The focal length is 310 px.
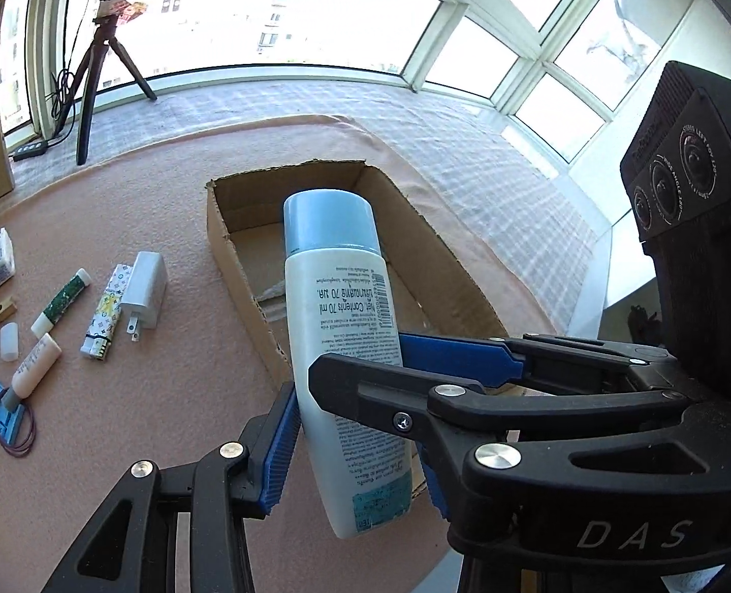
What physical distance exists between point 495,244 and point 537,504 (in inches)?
18.57

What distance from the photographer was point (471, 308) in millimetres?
289

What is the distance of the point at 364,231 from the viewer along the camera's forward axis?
0.13 meters

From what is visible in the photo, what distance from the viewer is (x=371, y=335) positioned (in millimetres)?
118

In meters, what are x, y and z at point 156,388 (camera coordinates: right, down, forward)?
(-0.148, 0.064, 0.179)

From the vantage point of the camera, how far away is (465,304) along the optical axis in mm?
293

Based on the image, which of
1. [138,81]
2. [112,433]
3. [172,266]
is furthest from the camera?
[138,81]

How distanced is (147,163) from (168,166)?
0.03 m

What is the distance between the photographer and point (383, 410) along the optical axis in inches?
3.19

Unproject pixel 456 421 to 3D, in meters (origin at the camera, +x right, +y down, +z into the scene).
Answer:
(0.021, 0.029, 0.066)

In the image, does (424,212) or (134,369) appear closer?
(134,369)

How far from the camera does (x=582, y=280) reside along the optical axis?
584 mm

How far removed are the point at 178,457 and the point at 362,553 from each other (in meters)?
0.15

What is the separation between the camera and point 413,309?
309 millimetres

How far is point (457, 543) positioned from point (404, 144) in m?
0.59

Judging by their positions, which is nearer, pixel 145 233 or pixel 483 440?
pixel 483 440

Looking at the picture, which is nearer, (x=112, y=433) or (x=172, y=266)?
(x=112, y=433)

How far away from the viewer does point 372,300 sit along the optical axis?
0.402 ft

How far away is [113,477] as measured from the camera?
0.13m

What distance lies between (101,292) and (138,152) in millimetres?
207

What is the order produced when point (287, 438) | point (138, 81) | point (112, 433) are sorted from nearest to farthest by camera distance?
1. point (287, 438)
2. point (112, 433)
3. point (138, 81)

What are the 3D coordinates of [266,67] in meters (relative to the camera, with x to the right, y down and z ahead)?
(-0.203, -0.488, 0.508)

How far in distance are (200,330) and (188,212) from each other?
0.431ft
